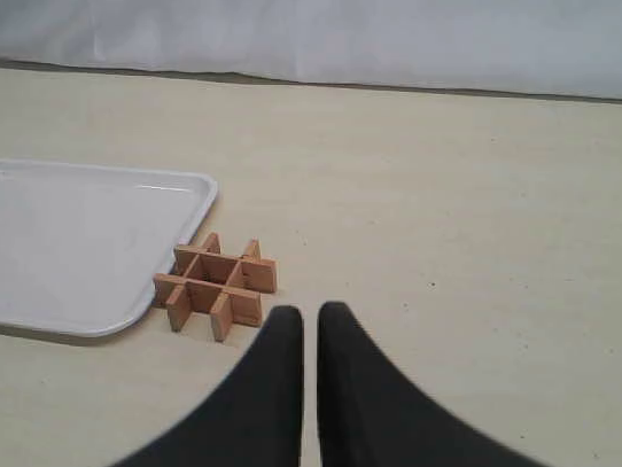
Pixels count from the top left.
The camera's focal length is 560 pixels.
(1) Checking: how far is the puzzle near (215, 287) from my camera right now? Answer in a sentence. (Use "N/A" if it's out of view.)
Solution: The puzzle near (215, 287) has a depth from the camera of 36.1 centimetres.
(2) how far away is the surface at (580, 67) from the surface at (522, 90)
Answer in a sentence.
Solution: The actual distance between the surface at (522, 90) and the surface at (580, 67) is close to 5.6 centimetres.
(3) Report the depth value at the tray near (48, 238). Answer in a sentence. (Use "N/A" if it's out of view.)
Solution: Measured from the camera, the tray near (48, 238) is 43.8 centimetres away.
